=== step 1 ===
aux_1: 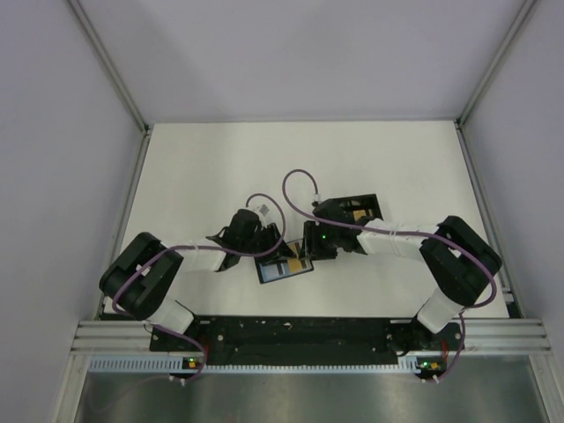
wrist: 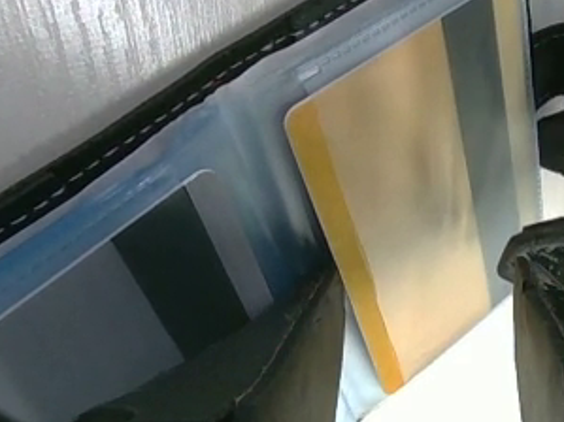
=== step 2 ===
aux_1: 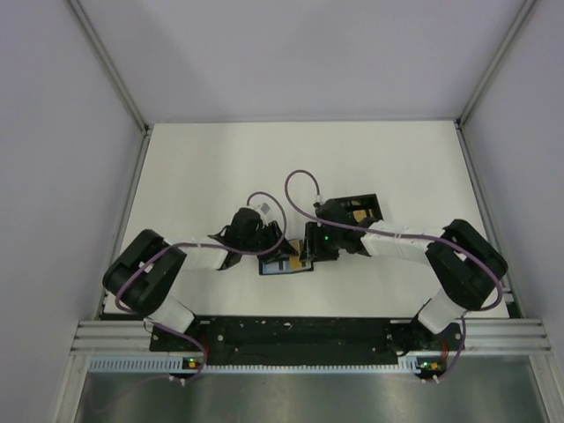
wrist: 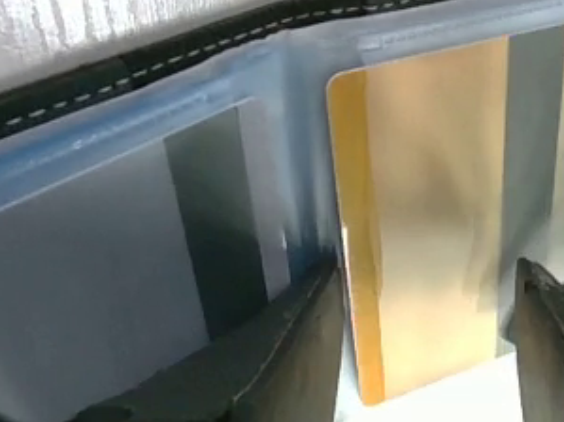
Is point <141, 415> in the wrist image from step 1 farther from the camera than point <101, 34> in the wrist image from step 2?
Nope
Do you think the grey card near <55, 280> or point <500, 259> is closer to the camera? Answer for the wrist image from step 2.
The grey card near <55, 280>
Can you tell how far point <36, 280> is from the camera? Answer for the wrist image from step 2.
10.5 cm
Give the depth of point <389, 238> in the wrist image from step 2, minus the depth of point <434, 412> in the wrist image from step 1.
-6.4 cm
